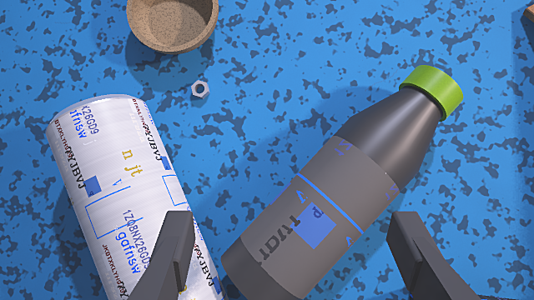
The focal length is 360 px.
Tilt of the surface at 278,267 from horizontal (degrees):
0
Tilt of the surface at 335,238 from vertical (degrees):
61
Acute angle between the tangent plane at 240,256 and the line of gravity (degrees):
45
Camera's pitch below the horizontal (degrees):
83
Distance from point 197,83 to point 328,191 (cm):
10.6
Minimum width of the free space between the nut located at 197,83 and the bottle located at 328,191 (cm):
7.6
